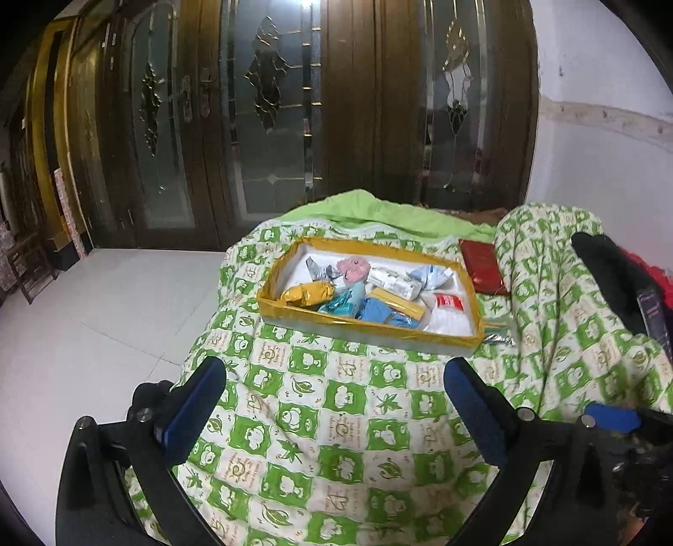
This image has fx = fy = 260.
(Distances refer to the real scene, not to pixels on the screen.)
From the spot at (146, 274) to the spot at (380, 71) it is 165 centimetres.
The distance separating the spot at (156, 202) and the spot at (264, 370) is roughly 164 centimetres.
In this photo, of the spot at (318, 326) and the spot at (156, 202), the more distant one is the spot at (156, 202).
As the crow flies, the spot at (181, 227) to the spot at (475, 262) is 162 centimetres.
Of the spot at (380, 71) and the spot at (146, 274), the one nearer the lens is the spot at (380, 71).
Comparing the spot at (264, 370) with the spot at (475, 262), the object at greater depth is the spot at (475, 262).
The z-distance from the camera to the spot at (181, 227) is 142 centimetres.
